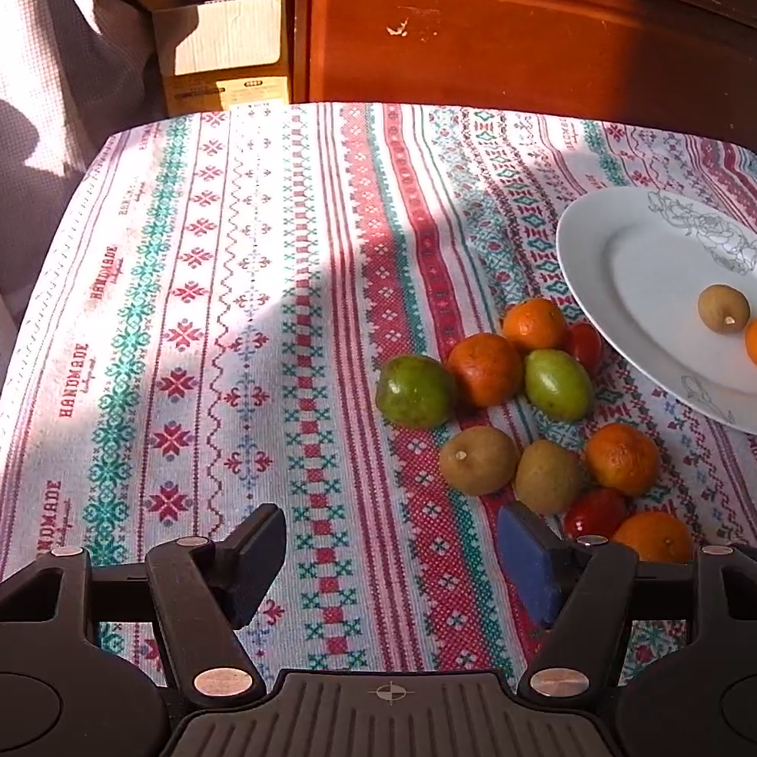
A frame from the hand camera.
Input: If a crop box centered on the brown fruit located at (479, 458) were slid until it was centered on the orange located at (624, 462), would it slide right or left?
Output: right
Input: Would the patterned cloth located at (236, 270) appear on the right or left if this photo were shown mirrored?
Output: right
